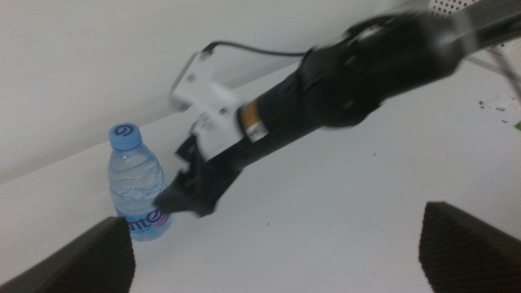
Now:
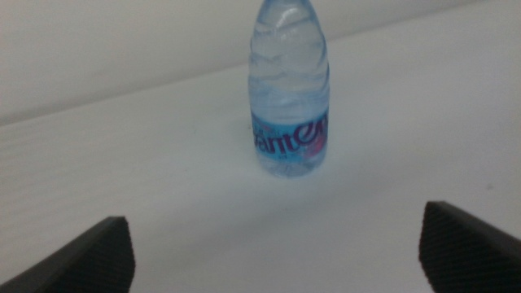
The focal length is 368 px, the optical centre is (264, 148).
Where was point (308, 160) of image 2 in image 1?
[158, 230]
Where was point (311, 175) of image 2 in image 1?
[164, 234]
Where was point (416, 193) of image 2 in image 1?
[229, 237]
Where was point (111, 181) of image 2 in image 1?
[8, 266]
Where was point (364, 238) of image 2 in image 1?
[198, 275]
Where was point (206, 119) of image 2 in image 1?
[78, 197]
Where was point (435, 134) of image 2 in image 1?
[243, 191]
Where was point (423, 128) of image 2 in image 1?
[236, 186]
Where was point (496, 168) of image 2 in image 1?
[275, 211]
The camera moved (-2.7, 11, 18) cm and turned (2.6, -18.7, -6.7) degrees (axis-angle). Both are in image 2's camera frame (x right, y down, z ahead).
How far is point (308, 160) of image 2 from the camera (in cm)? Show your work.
Match in image 1: (158, 230)
Lens distortion: small
With the camera's turn undone = (158, 230) rotated by (-2.6, 18.7, 6.7) degrees = (271, 238)
Shift in y = 238 - 160 = 78 px
Pixels from centre = 238 - 148 = 90 px
Depth = (focal length * move down - pixels from centre * move ahead) / shift = (368 * 11 - 90 * 18) / 78 = (4048 - 1620) / 78 = 2428 / 78 = 31.1 cm
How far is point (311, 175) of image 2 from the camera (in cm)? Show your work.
Match in image 1: (164, 234)
Lens distortion: small
With the camera's turn undone = (164, 234) rotated by (-2.6, 18.7, 6.7) degrees = (276, 243)
Shift in y = 243 - 175 = 68 px
Pixels from centre = 243 - 148 = 95 px
Depth = (focal length * move down - pixels from centre * move ahead) / shift = (368 * 11 - 95 * 18) / 68 = (4048 - 1710) / 68 = 2338 / 68 = 34.4 cm
